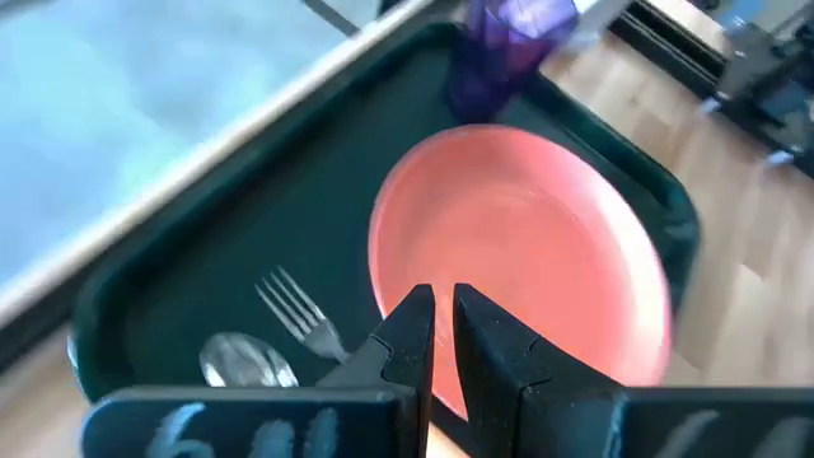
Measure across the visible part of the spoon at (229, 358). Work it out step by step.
Physical span ≈ 5.0 cm
Opposite edges: (200, 358), (285, 360)
Apparent span = √((285 − 200)² + (360 − 358)²) = 85 px
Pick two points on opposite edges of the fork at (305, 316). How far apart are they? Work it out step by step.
Physical span ≈ 2.5 cm
Opposite edges: (290, 331), (318, 306)
Apparent span = √((318 − 290)² + (331 − 306)²) = 38 px
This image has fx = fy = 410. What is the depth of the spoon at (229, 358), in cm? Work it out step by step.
Distance = focal length × physical span ÷ apparent span = 410 × 5.0 ÷ 85 = 24.1 cm
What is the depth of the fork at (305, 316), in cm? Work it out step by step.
Distance = focal length × physical span ÷ apparent span = 410 × 2.5 ÷ 38 = 27.0 cm
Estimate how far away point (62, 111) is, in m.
1.184
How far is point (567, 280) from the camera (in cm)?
35.3
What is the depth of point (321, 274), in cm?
30.5
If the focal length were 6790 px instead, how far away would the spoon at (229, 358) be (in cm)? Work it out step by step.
Distance = focal length × physical span ÷ apparent span = 6790 × 5.0 ÷ 85 = 399.4 cm
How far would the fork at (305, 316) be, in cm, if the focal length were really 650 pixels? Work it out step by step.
Distance = focal length × physical span ÷ apparent span = 650 × 2.5 ÷ 38 = 42.8 cm
